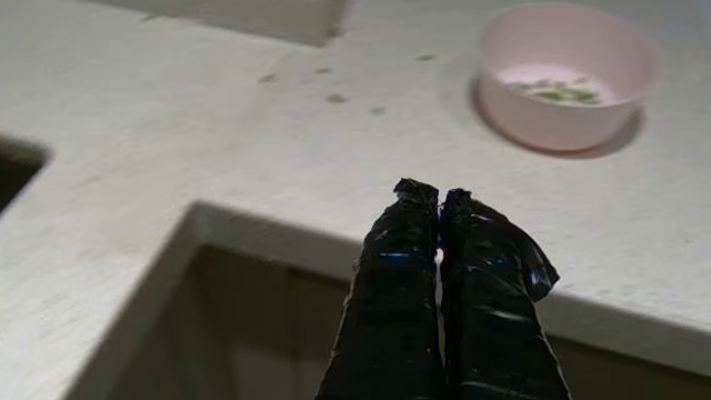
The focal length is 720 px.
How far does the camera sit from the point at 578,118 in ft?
1.47

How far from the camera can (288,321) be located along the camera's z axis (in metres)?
0.53

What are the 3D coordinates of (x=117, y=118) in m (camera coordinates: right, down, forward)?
(-0.157, -0.052, 0.490)

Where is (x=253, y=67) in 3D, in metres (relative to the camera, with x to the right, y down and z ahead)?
(-0.072, -0.093, 0.536)

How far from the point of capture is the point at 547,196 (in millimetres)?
449

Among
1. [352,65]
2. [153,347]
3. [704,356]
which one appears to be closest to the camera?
[704,356]

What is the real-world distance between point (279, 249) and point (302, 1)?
0.634 feet

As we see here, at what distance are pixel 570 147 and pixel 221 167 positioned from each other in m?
0.22

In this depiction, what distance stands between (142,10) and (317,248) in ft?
0.88

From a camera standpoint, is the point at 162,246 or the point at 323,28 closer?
the point at 162,246

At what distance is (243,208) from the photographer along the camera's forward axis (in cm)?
43.4

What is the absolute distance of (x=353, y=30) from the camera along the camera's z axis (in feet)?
1.88

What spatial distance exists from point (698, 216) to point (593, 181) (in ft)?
0.21

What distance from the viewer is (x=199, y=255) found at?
48.3cm

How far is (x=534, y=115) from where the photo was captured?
1.500 feet

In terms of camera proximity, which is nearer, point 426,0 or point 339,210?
point 339,210

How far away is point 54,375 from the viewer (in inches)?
13.69

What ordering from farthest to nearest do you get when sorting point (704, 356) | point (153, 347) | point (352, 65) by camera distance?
1. point (352, 65)
2. point (153, 347)
3. point (704, 356)

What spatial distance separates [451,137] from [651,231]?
0.14 metres

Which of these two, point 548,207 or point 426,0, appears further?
point 426,0

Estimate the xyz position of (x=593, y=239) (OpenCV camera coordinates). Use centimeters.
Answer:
(13.9, 2.4, 42.4)

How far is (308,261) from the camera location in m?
0.44

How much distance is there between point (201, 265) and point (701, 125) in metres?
0.35
